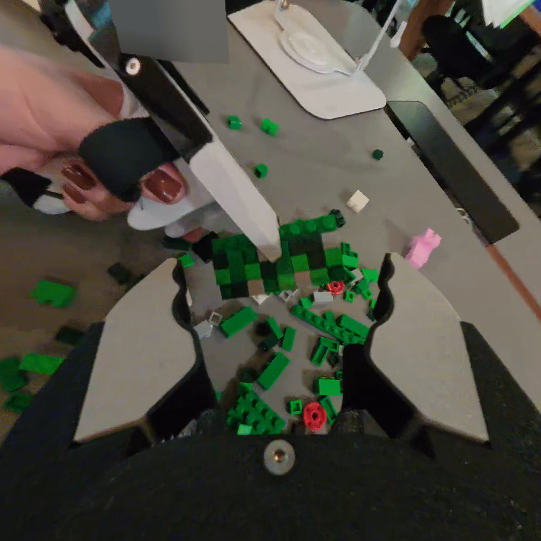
[request] Which has the larger distance to the camera, the green brick panel located at <269, 264> or the pink pig located at <422, 247>? Reply in plain English.
[reply] The pink pig is the farther one.
[request] From the camera, how far is the white stand located at <310, 68>? No need to be exact. Reply in plain English.
[reply] Estimated at 35 centimeters.
[request] Please report the distance between the lens and pixel <292, 265>. No need to be exact. Reply in plain English.
[reply] About 13 centimeters.
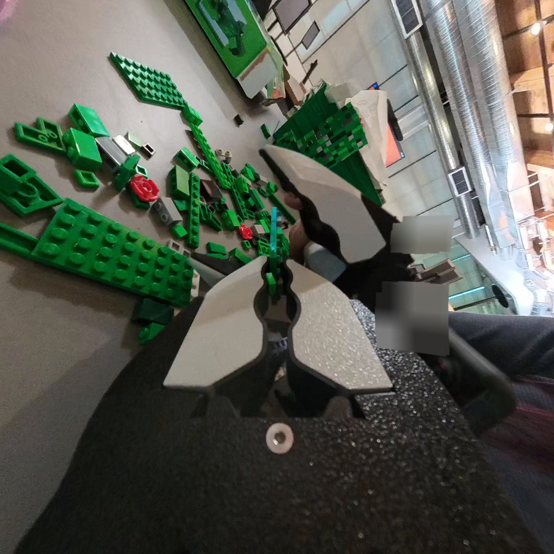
[request] Which has the larger distance to the camera, the box located at <237, 39> or the large studded plate located at <105, 252>? Reply in plain English.
[reply] The box is the farther one.
[request] From the camera, how far is the small green brick assembly located at <273, 280>? No need to be exact. Reply in plain English.
[reply] Estimated at 12 centimeters.
[request] Please report the distance between the lens and pixel <365, 101>. No need to be exact. Reply in plain English.
[reply] About 41 centimeters.
